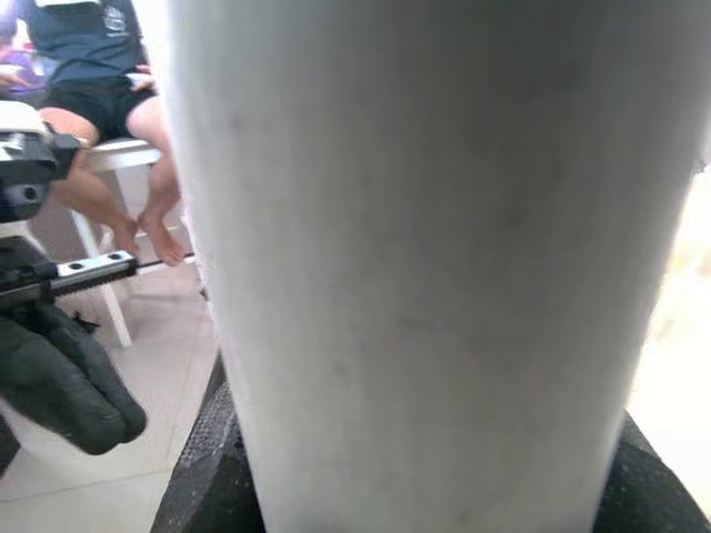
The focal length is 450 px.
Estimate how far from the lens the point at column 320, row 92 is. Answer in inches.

The depth of the point at column 320, row 92 is 1.6 in.

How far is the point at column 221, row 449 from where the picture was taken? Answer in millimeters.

The point at column 221, row 449 appears at a camera distance of 61 mm.

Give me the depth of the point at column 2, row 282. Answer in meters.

The z-distance from the camera to the point at column 2, row 282 is 0.184 m.

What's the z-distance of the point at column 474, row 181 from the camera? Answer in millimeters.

The camera is separated from the point at column 474, row 181 by 40 mm.

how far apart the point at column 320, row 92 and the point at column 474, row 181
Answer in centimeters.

In the real scene, the point at column 320, row 92 and the point at column 474, row 181 are separated by 1.6 cm, point to point.

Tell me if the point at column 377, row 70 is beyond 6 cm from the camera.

no

